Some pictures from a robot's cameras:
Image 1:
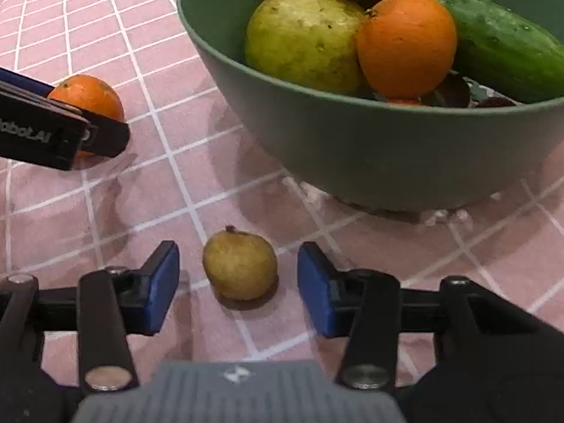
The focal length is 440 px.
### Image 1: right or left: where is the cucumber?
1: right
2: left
1

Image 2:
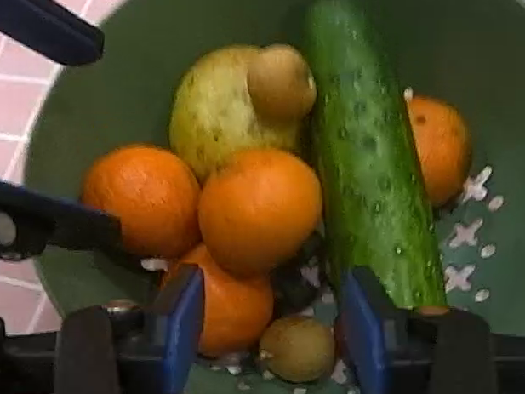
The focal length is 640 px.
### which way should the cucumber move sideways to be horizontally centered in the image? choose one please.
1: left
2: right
1

